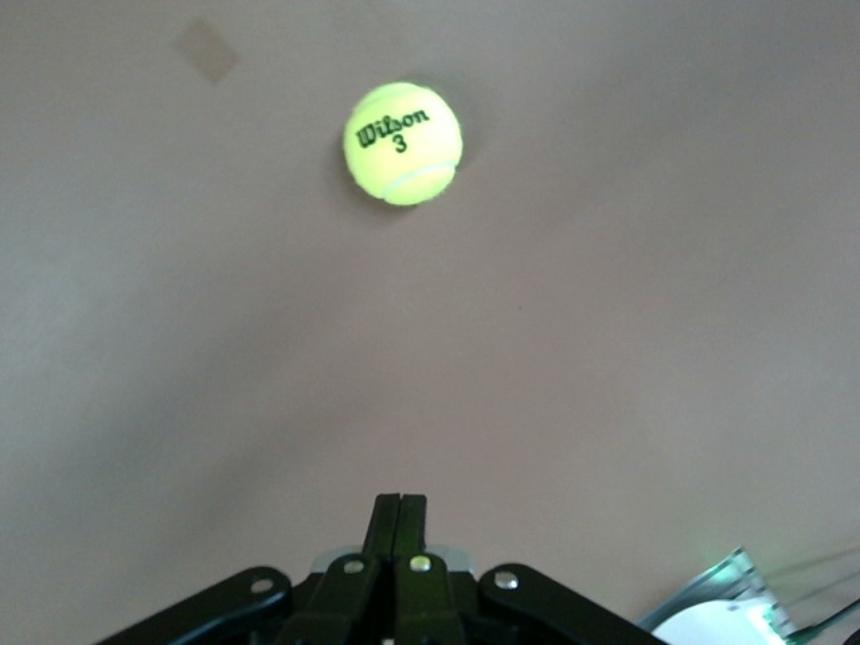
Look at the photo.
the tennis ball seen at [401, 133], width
6.7 cm
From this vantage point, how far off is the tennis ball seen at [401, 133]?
28.3 cm
